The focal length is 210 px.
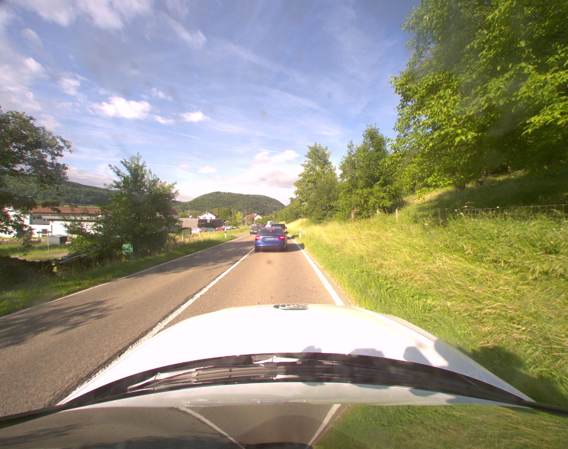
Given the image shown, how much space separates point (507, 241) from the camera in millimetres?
5419

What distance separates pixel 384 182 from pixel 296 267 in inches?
479

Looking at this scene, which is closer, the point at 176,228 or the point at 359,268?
the point at 359,268

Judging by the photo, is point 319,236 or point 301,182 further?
point 301,182

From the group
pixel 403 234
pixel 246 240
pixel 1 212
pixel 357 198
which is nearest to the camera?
pixel 1 212

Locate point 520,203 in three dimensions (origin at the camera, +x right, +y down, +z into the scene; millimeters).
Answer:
(8308, -691, 7593)

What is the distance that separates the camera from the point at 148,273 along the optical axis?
696 cm

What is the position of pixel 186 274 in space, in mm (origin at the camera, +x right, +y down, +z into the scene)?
(-3116, 1561, 6531)

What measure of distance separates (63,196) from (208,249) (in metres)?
6.90

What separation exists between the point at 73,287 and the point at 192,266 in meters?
3.20

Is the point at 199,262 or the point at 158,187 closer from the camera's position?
the point at 199,262

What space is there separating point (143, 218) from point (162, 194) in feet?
4.78

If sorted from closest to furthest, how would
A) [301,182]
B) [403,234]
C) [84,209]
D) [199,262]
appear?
[403,234]
[199,262]
[84,209]
[301,182]

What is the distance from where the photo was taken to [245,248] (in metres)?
13.6

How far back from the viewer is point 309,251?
11.4 meters

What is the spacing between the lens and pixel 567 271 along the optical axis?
3510 mm

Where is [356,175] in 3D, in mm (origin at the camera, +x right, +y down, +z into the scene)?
(5833, -4038, 18039)

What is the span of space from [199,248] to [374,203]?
536 inches

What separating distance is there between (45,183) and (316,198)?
1064 inches

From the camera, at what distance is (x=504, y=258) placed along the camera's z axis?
13.7 ft

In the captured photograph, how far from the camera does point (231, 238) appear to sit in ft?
70.7

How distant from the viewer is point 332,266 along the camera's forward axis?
7.06 m

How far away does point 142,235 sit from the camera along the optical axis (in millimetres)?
11350
